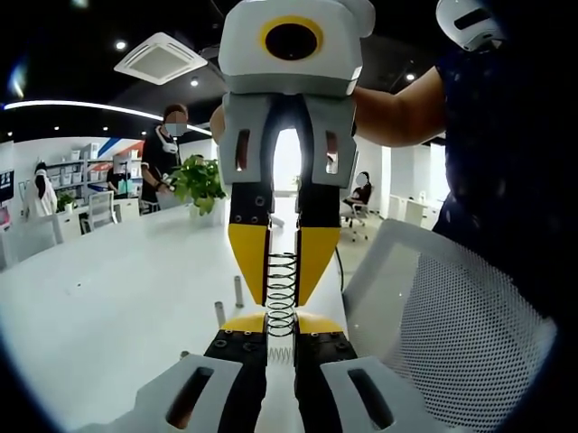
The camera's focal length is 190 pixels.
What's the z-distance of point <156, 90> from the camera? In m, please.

About 2.450 metres

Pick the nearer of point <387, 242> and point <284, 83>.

Point <284, 83>

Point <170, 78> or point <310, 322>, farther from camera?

Point <170, 78>

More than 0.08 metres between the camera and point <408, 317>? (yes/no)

Yes

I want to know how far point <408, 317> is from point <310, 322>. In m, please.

About 0.190 metres

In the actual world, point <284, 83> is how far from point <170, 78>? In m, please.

About 3.337 metres

